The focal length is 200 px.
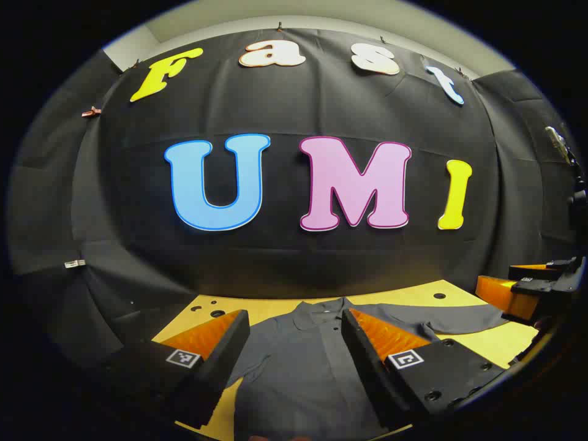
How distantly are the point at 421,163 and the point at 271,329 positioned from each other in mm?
758

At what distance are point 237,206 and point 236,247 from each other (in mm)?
152

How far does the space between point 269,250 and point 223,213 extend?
19.5 cm

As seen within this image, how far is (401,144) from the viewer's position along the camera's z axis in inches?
20.16

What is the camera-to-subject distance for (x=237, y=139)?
1.681ft

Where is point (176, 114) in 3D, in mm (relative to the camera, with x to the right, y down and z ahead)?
(-397, -411, 483)

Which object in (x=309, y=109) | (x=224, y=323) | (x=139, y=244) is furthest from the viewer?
(x=139, y=244)

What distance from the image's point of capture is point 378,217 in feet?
1.875

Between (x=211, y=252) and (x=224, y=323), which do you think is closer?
(x=224, y=323)

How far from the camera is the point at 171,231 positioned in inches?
22.49

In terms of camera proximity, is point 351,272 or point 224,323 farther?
point 351,272

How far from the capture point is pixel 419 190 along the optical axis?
549 mm

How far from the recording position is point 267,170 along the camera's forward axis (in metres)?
0.539

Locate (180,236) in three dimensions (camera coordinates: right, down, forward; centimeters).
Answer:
(-37.9, 5.9, 57.9)

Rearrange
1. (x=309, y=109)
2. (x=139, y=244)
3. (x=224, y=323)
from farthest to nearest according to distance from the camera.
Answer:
(x=139, y=244) → (x=309, y=109) → (x=224, y=323)

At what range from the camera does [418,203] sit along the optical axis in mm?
560

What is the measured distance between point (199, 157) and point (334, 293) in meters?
0.698

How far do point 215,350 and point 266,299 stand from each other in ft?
2.179

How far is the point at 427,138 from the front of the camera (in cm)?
50.8

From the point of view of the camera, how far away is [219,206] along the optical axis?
0.553m

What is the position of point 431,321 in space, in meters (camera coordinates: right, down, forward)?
(0.416, 0.344, 0.409)

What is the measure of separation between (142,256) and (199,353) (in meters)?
0.750
